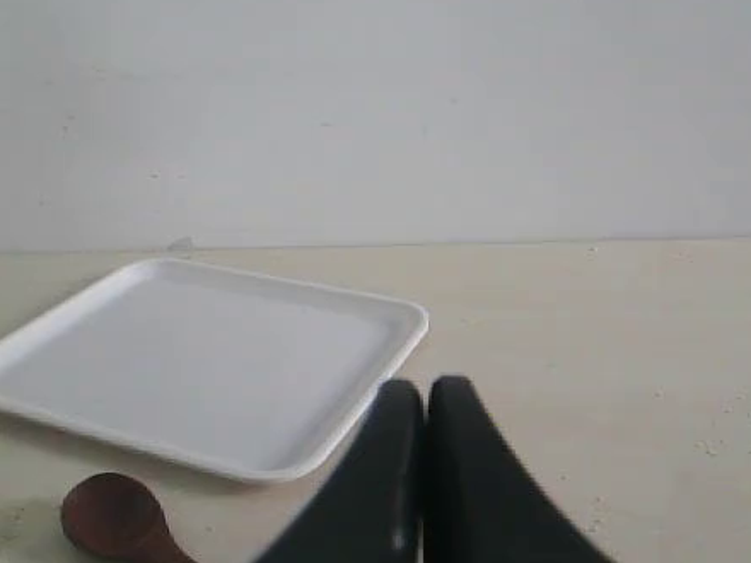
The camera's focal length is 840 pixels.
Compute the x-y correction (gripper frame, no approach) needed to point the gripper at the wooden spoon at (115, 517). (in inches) left: 5.8 inches, then down: 8.1 inches
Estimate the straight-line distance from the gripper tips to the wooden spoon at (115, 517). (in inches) 13.4 inches
